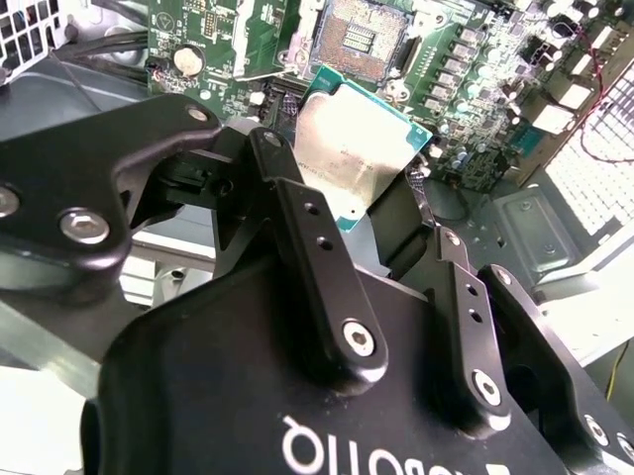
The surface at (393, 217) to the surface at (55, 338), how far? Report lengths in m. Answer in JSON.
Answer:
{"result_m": 0.116}
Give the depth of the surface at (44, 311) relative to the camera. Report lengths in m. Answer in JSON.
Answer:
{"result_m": 0.062}
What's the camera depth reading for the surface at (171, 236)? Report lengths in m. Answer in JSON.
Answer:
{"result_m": 0.209}
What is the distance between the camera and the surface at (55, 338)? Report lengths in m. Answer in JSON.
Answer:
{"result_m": 0.061}
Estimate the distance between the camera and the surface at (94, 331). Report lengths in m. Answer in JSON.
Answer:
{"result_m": 0.064}
